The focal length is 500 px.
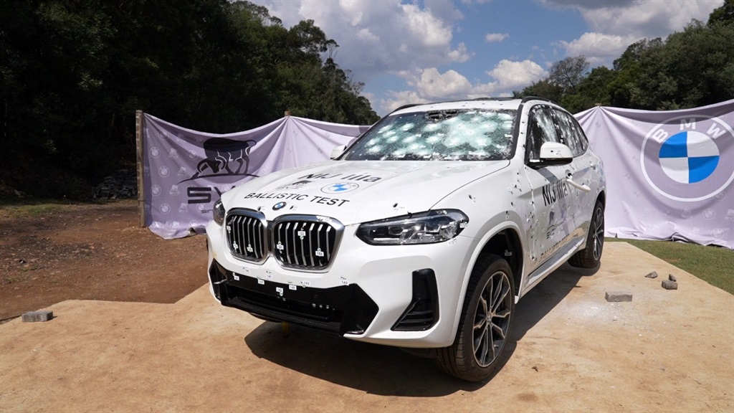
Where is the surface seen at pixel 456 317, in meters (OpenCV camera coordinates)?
(0.50, 0.63, 2.82)

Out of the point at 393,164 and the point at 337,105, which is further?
the point at 337,105

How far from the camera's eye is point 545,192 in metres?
3.93

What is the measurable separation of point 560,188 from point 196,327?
3306 mm

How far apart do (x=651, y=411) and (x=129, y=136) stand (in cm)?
2593

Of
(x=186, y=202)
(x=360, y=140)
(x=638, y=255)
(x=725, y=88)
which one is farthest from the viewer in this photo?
(x=725, y=88)

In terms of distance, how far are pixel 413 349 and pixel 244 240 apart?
1.23 metres

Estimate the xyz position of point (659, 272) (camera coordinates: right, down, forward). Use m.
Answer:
(3.39, 0.77, 5.81)

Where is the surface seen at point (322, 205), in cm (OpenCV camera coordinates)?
(-25, -1, 290)

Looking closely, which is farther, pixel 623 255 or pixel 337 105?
pixel 337 105

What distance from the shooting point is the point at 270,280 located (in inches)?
117

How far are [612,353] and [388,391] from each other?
1.71 meters

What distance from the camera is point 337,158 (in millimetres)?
4562

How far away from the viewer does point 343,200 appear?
2.92 m

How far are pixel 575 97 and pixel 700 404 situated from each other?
78530 mm

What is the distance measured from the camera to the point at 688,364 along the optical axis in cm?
345

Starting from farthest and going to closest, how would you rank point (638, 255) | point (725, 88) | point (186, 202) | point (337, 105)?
point (337, 105), point (725, 88), point (186, 202), point (638, 255)

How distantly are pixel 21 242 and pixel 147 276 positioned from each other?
3.08 m

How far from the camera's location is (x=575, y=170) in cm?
481

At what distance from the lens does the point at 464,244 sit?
2812mm

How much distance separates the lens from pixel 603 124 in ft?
28.7

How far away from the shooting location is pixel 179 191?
28.5ft

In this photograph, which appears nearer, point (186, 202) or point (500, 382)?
point (500, 382)
